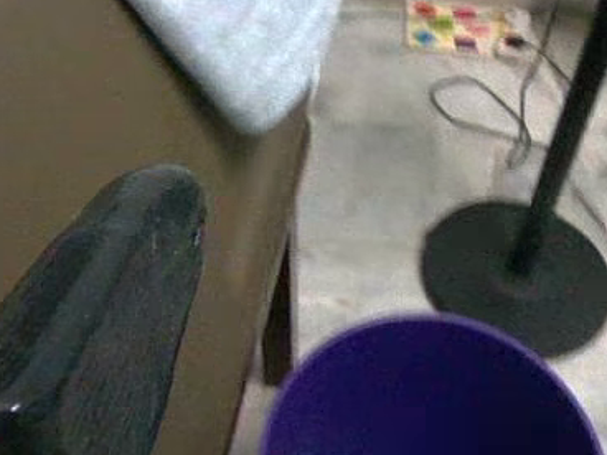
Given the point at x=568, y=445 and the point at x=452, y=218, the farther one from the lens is the point at x=452, y=218.
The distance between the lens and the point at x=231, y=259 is 301 millimeters.
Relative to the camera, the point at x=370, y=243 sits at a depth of 1030 millimeters.
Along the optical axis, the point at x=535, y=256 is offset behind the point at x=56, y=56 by 754 millimeters.
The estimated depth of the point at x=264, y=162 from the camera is 342 millimeters.
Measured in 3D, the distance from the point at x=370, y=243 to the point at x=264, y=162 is 701 millimeters.
